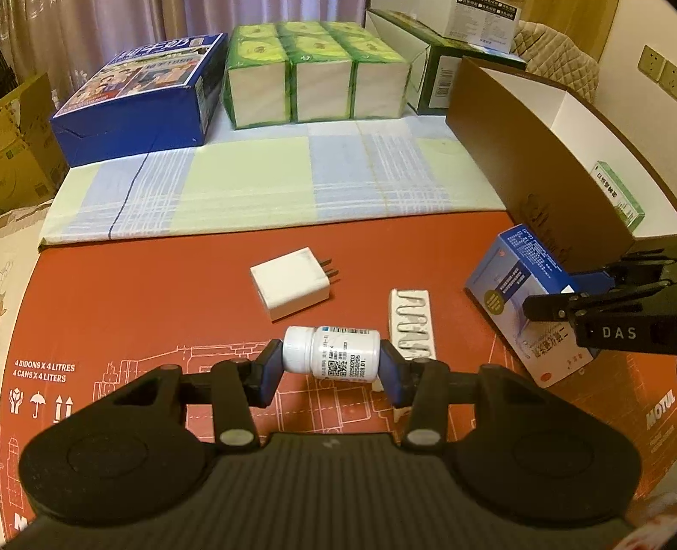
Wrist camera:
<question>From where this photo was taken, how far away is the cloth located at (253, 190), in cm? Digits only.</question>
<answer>32</answer>
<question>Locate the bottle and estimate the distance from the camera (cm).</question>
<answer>(331, 354), 14 cm</answer>
